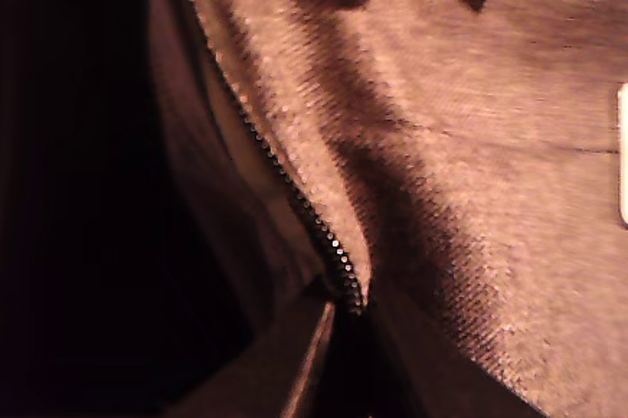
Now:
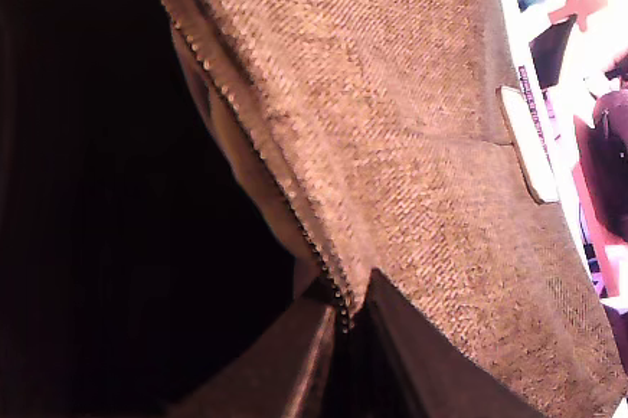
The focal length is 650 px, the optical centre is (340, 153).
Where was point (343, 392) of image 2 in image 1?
on the gripper
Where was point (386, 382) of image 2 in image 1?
on the gripper
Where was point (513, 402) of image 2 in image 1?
on the gripper
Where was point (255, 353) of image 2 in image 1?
on the gripper
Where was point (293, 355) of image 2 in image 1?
on the gripper
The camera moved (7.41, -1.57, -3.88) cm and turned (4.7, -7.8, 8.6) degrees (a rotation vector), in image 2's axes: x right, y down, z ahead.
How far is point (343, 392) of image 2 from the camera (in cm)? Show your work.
Same point in image 1: it moves with the camera, so can't triangulate
Depth ≈ 11.3 cm
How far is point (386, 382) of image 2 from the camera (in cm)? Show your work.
Same point in image 1: it moves with the camera, so can't triangulate
Depth ≈ 10.0 cm
